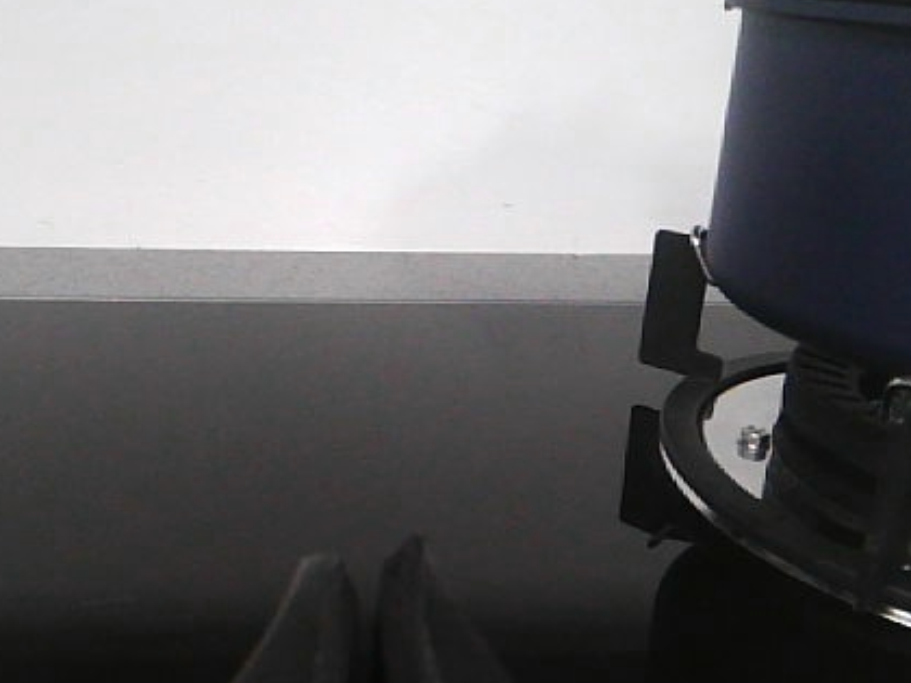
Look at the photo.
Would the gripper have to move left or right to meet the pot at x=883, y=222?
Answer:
I'd say right.
